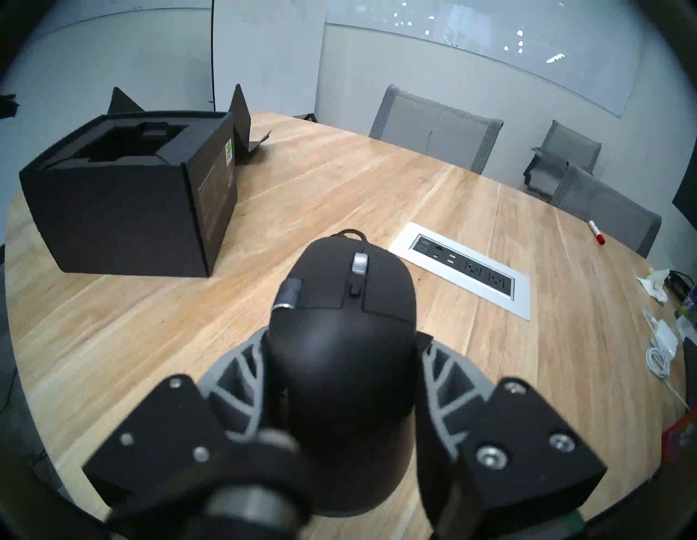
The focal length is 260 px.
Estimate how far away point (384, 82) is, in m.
2.321
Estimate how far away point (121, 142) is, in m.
0.338
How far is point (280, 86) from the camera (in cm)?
217.9
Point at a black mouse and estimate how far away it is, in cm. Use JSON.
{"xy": [342, 327], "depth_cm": 9.5}
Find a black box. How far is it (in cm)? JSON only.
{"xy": [134, 195], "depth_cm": 24.3}
